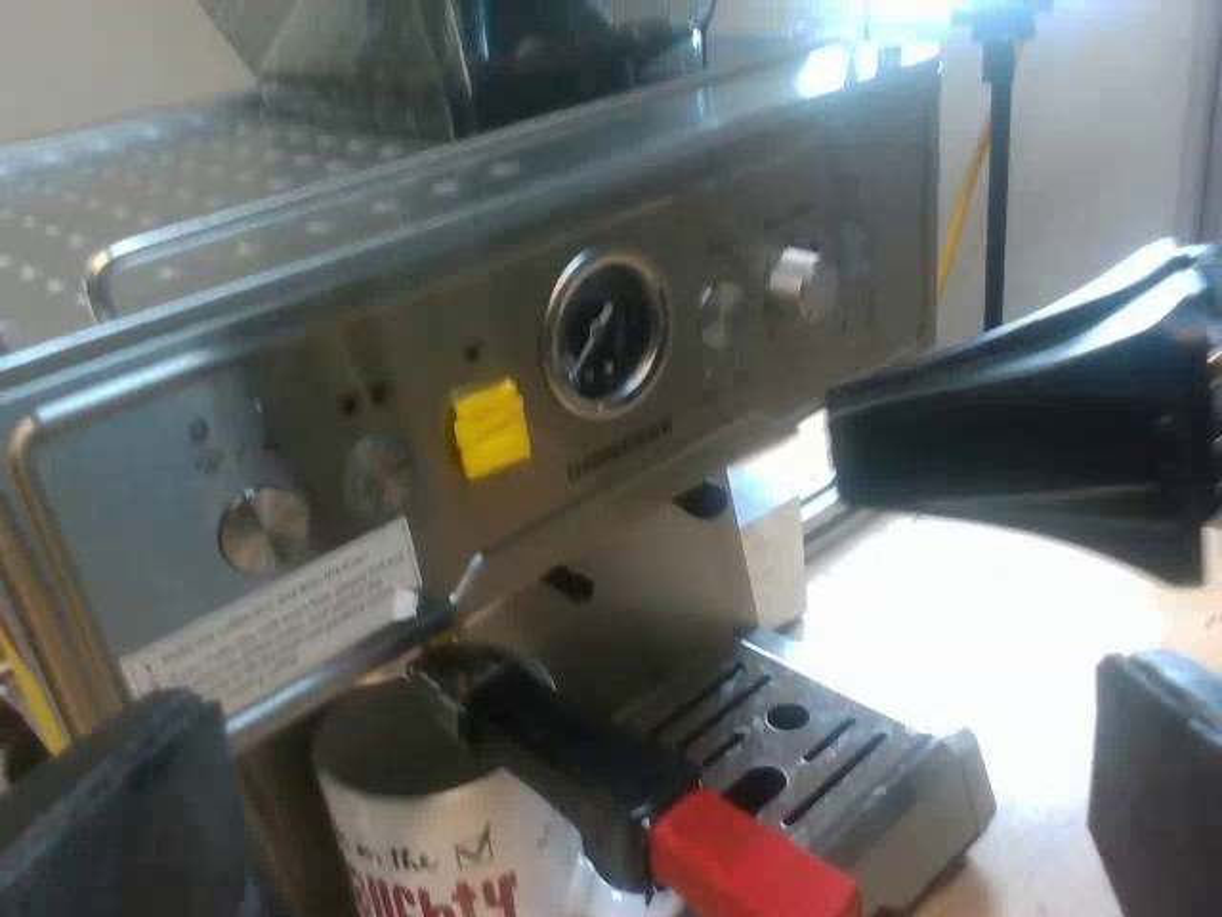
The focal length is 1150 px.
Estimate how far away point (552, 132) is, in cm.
30.4
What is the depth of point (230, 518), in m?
0.240
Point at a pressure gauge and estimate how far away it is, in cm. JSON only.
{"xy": [608, 310], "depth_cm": 30.1}
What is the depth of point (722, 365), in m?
0.341
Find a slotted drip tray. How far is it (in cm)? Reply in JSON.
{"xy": [888, 801], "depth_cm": 45.3}
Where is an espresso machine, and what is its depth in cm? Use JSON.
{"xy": [363, 390], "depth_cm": 25.5}
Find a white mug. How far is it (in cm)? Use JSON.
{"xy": [443, 835], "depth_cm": 35.1}
